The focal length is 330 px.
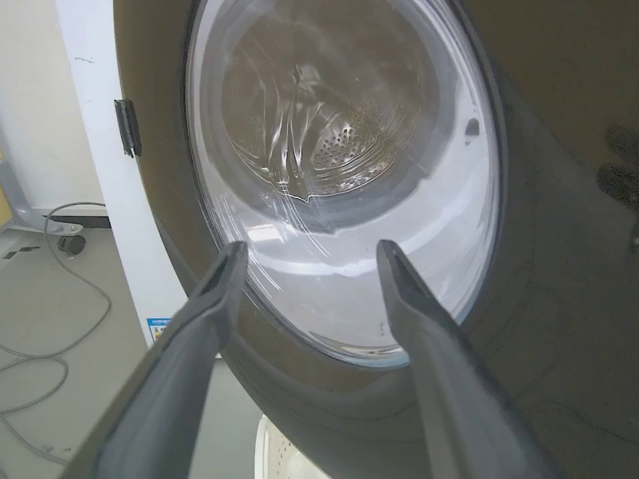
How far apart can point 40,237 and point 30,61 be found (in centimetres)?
49.6

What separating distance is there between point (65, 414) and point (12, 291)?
0.44 metres

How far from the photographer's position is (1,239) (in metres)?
0.89

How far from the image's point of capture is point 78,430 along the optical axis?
1.737ft

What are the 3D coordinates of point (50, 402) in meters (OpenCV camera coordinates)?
(-0.480, 0.292, 0.565)

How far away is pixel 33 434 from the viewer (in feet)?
1.70

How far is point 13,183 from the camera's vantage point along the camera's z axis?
884mm

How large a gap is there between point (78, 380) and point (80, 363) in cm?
4.1

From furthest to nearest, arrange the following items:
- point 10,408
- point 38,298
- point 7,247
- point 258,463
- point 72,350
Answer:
point 7,247
point 38,298
point 72,350
point 10,408
point 258,463

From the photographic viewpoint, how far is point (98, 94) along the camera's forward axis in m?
0.36

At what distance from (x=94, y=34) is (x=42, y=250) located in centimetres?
87.2

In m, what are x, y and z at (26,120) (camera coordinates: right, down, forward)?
(-0.792, -0.321, 0.835)

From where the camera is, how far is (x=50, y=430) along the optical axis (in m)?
0.53

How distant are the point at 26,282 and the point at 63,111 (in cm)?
46.0

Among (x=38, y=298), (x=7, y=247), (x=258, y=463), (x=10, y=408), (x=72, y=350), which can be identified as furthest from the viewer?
(x=7, y=247)

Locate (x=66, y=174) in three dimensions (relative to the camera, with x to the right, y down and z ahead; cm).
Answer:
(-74.8, -19.1, 93.1)

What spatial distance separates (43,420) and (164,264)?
1.183ft

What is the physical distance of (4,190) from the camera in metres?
0.86

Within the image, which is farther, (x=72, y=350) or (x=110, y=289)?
(x=110, y=289)

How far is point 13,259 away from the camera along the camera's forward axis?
2.918 ft

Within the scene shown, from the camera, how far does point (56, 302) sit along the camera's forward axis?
30.09 inches

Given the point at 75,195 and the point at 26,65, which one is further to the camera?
the point at 75,195

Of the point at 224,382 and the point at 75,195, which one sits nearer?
the point at 224,382
